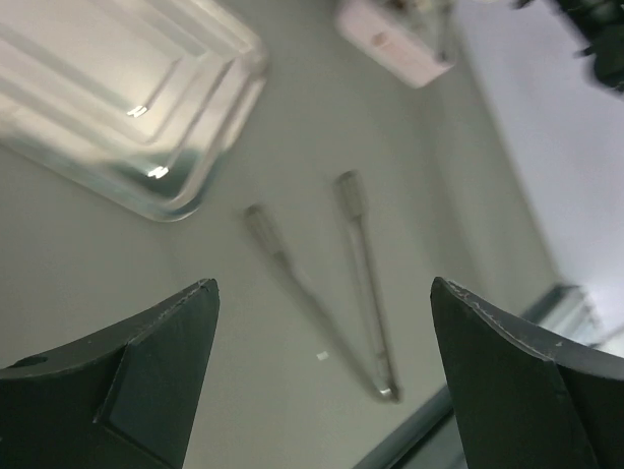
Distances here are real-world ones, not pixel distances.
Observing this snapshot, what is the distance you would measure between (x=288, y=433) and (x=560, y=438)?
1.190 ft

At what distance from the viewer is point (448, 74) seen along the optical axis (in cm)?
70.1

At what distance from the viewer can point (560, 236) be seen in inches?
30.38

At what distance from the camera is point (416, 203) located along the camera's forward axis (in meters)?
0.566

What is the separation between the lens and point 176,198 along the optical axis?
1.242ft

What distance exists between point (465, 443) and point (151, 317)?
0.094 metres

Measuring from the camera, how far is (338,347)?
1.434 ft

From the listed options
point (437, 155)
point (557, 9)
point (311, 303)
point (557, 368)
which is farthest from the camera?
point (437, 155)

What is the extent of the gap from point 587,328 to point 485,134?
0.425 metres

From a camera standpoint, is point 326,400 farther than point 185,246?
Yes

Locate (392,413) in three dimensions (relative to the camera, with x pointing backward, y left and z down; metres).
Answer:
(-0.457, -0.094, 0.209)

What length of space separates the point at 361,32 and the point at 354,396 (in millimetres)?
489

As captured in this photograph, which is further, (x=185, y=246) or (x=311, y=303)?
(x=311, y=303)

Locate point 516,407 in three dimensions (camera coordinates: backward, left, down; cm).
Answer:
(-7.8, -4.2, 3.5)

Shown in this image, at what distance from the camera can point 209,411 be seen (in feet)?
1.146

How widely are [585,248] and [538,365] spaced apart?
2.728ft

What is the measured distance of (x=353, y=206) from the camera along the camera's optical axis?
498mm

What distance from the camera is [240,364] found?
37.4 centimetres

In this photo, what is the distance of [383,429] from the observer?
0.445 m

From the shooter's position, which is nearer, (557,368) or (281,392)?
(557,368)

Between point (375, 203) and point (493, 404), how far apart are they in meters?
0.440

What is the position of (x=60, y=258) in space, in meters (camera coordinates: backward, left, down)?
(-0.317, 0.200, 0.019)

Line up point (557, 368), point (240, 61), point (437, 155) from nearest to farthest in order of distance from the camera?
point (557, 368) < point (240, 61) < point (437, 155)
